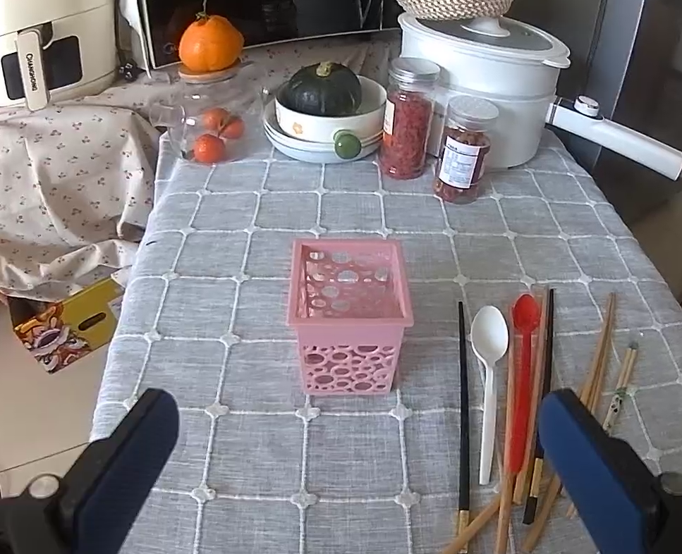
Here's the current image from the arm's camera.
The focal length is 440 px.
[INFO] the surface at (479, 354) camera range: 0.347 m
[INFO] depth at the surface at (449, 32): 0.463 m
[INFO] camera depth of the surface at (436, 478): 0.281 m
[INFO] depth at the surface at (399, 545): 0.246 m
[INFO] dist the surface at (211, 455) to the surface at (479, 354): 0.229 m
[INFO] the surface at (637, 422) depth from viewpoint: 0.297 m
